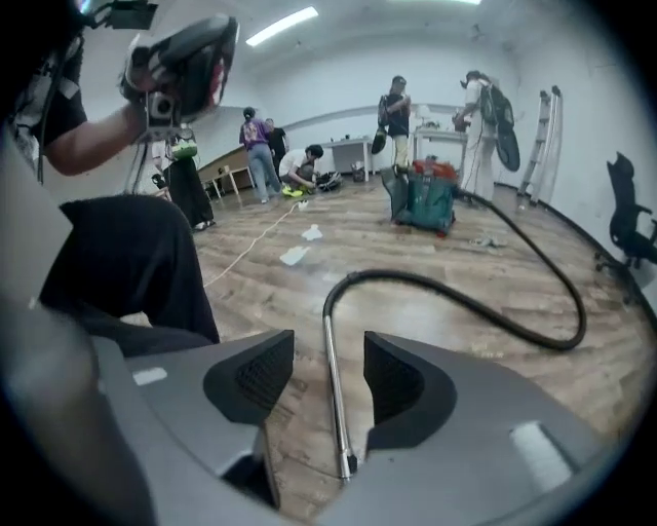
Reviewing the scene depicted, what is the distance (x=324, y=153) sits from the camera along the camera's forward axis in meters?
3.128

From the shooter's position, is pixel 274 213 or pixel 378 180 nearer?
pixel 274 213

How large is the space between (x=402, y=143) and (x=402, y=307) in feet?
6.747

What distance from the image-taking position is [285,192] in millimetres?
2264

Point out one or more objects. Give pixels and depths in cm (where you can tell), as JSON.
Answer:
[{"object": "green vacuum cleaner", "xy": [424, 203], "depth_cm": 81.7}, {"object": "wooden floor", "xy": [430, 263], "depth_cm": 66.1}, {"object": "black vacuum cleaner hose", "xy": [451, 291], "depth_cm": 49.5}, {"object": "white cable", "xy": [252, 240]}]

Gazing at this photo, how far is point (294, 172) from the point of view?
201.0 cm

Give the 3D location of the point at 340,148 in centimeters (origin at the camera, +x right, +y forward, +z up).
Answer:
(24.4, 294.5, 237.1)

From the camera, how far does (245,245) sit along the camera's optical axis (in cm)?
110.0

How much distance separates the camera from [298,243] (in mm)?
987

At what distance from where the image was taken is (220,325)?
54.2cm

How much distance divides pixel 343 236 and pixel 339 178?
1.579 meters

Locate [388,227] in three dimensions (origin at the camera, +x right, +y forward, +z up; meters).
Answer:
(0.402, 1.005, 0.211)

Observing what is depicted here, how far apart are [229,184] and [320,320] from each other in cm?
603.0

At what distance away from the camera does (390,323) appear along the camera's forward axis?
46.9 cm

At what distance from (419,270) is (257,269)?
0.824 meters

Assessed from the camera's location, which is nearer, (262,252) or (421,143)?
(262,252)

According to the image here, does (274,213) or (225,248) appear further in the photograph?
(274,213)

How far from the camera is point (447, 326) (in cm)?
41.2
